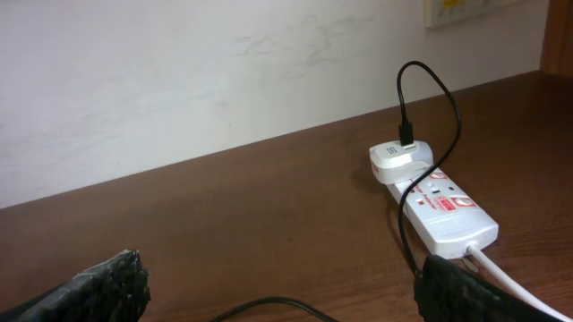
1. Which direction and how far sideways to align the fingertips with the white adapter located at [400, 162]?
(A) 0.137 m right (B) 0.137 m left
A
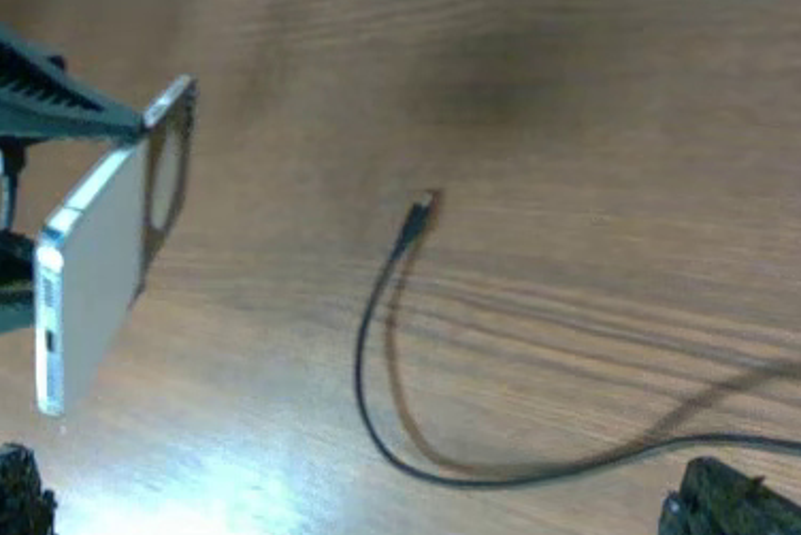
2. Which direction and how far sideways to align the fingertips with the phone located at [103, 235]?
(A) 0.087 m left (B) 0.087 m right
A
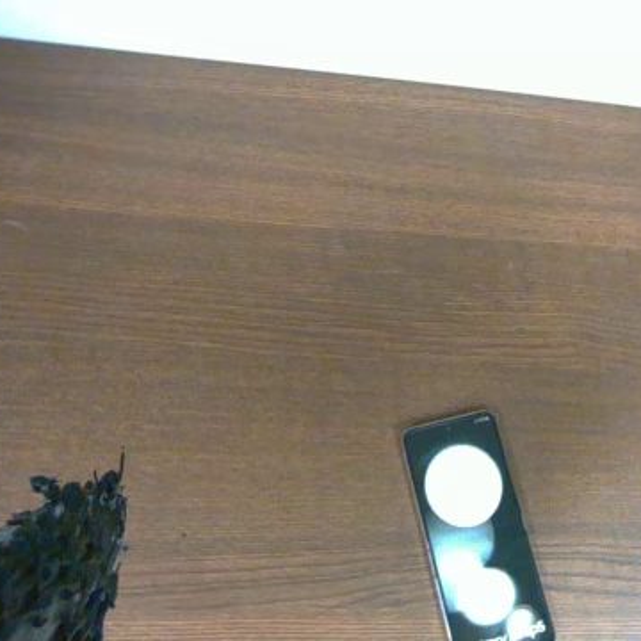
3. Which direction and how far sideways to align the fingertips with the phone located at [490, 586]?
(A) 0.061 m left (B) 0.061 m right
B
